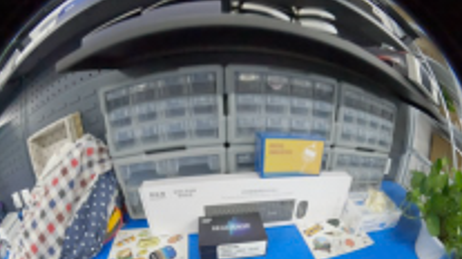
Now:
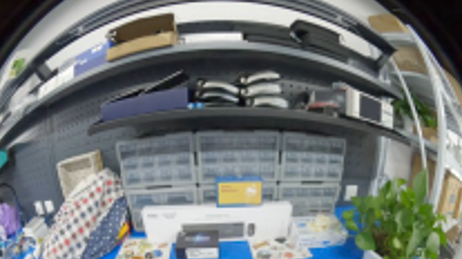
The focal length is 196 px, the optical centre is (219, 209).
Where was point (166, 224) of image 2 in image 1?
[179, 206]
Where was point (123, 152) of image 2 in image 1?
[110, 101]
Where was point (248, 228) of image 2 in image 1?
[299, 208]
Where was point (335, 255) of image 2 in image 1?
[392, 240]
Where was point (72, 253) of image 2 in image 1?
out of view
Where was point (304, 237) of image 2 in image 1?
[366, 219]
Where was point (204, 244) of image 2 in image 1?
[245, 236]
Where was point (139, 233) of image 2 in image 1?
[137, 222]
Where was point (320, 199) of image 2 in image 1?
[370, 171]
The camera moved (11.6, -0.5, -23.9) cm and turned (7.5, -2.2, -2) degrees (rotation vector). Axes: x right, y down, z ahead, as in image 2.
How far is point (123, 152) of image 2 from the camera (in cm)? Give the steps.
In image 1: (110, 101)
Lens distortion: too large to triangulate
Depth by eye ≈ 62.8 cm
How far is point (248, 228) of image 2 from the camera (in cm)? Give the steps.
In image 1: (299, 208)
Lens distortion: too large to triangulate
Depth by eye ≈ 70.1 cm
